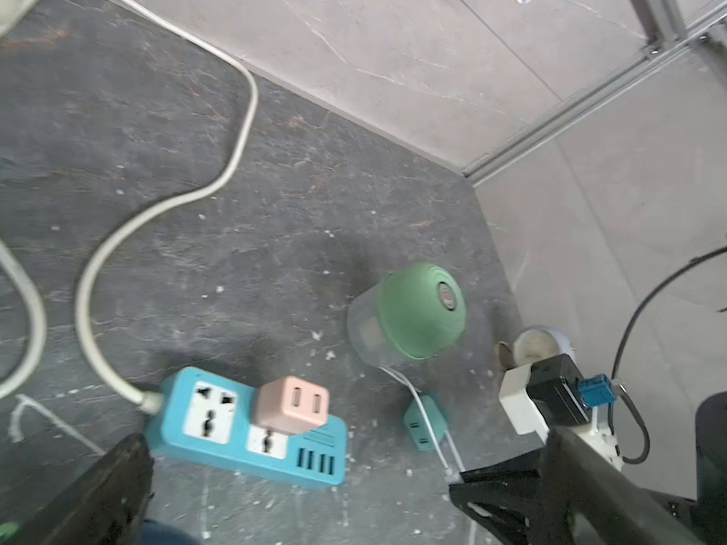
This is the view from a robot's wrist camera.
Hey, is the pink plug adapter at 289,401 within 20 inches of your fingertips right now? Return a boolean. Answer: true
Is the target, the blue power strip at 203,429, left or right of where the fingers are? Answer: left
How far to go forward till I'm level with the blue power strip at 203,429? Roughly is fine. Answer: ~13 centimeters
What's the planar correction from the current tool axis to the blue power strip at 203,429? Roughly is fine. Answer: left by 10 centimeters, down by 16 centimeters
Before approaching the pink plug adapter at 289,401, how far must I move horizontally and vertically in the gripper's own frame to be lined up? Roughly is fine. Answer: left by 4 centimeters, down by 15 centimeters
